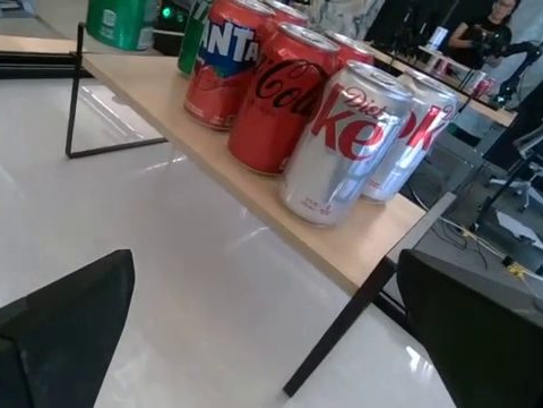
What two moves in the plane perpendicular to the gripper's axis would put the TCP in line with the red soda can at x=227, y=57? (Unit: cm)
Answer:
Move the gripper 2.0 cm to the left and 6.1 cm up.
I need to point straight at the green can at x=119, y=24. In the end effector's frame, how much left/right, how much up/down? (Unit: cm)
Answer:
In the gripper frame, pointing the fingers straight at the green can at x=119, y=24 calls for a shift of 12.8 cm to the left and 9.3 cm up.
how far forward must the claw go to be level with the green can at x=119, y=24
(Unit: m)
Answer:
Looks like 0.306 m.
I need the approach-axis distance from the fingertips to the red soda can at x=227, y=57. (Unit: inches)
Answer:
Around 10.5 in forward.
